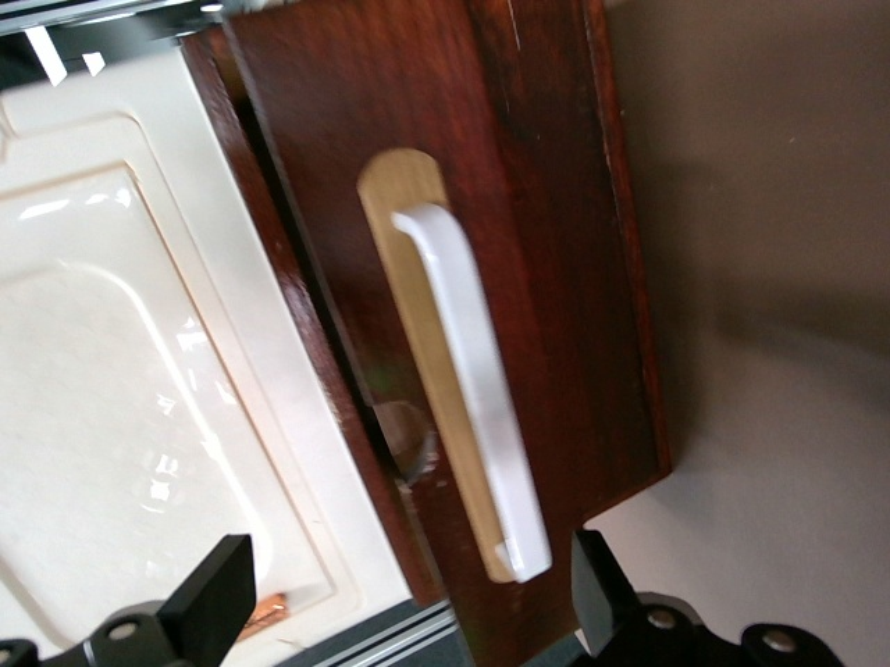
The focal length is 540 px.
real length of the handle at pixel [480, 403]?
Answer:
182 mm
